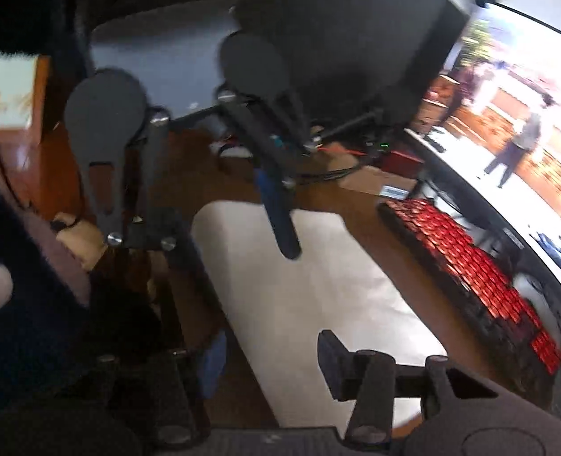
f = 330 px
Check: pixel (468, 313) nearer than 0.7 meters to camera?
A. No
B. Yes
B.
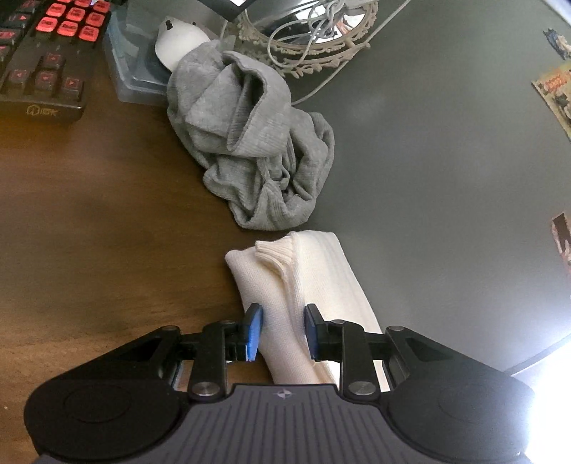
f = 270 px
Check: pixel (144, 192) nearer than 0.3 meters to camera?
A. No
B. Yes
B.
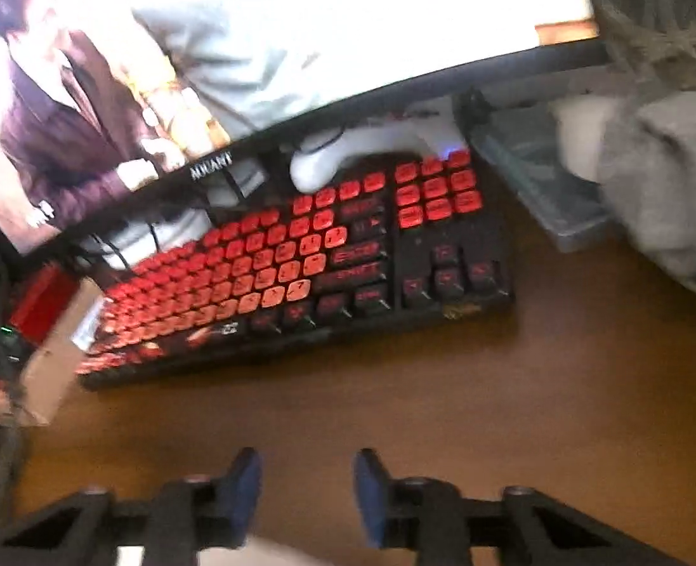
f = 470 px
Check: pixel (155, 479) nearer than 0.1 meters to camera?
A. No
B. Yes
A.
